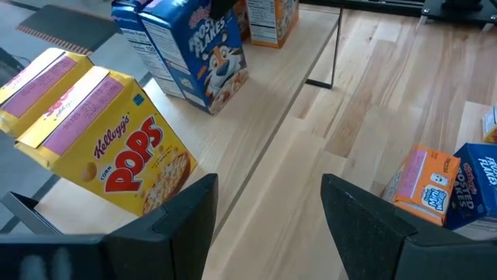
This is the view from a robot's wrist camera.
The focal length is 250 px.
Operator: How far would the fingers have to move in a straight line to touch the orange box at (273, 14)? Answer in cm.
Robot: Roughly 24.7 centimetres.
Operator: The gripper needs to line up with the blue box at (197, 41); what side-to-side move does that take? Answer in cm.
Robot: 5.7 centimetres to the left or so.
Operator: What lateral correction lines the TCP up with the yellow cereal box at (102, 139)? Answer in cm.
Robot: Looks like 10.4 centimetres to the left.
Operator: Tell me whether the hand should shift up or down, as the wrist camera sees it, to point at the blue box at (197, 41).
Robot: Head up to aim at the blue box at (197, 41).
